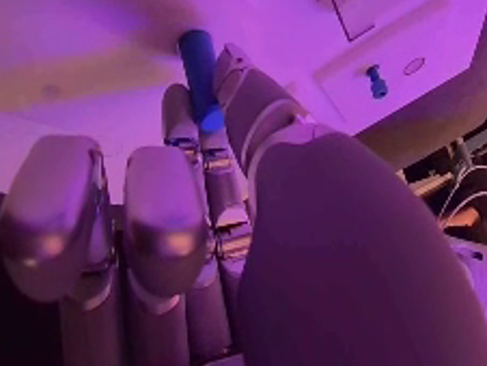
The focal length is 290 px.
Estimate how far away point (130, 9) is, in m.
0.110
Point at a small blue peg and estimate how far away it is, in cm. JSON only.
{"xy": [201, 65], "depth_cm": 12.2}
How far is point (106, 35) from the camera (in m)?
0.115
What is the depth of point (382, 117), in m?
0.333
